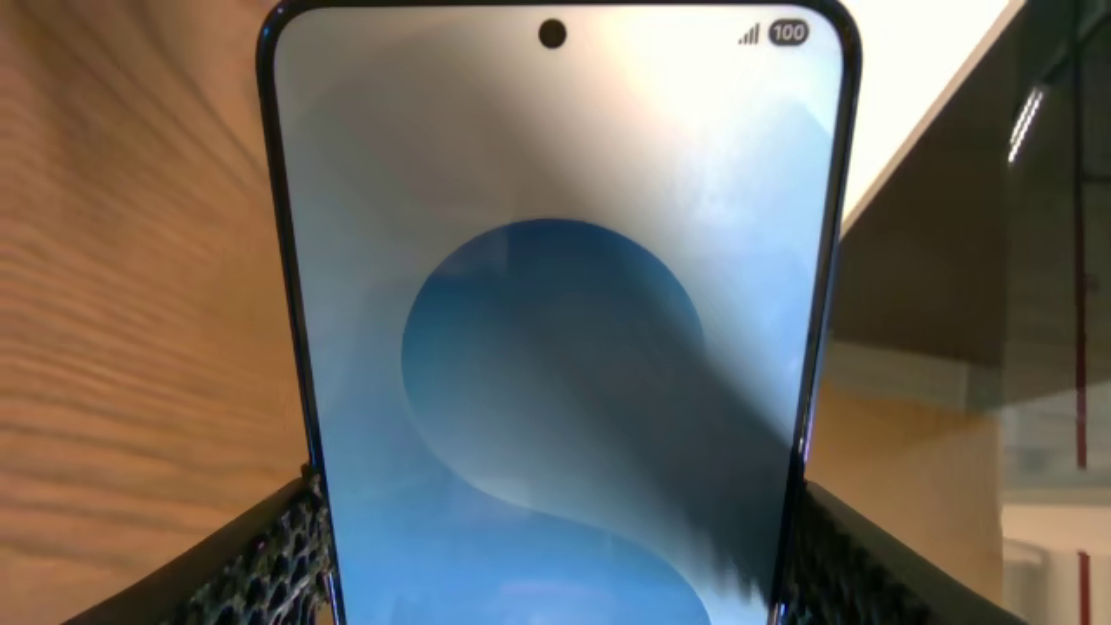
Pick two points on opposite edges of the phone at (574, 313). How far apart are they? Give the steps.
Real size ≈ 7.6 cm
Edges: (291, 312), (824, 314)
Size in the image = √((824 − 291)² + (314 − 312)²) = 533 px
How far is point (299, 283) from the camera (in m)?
0.08
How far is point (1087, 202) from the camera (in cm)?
256.2
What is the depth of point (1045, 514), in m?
1.86
